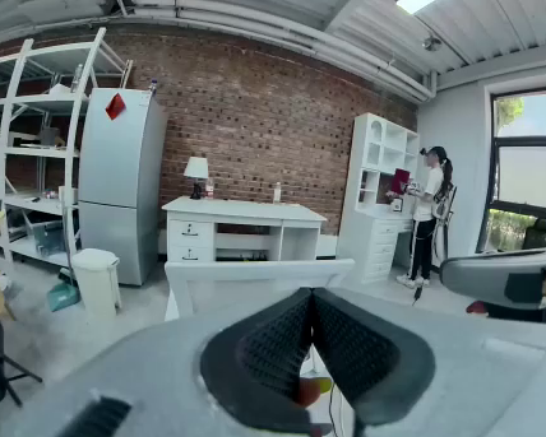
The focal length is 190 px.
What's the camera's distance to the spot at (x=325, y=152)? (in cm) Roughly is fine. Say it as you would aloud.
Two hundred twelve centimetres

Find the depth of the spot at (x=347, y=238). (in cm) Roughly is fine. Say it as you would aloud.
Two hundred seventeen centimetres

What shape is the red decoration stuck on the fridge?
A diamond, like a tilted square.

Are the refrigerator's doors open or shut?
The refrigerator's doors are shut.

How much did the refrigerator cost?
Can't tell from the photo.

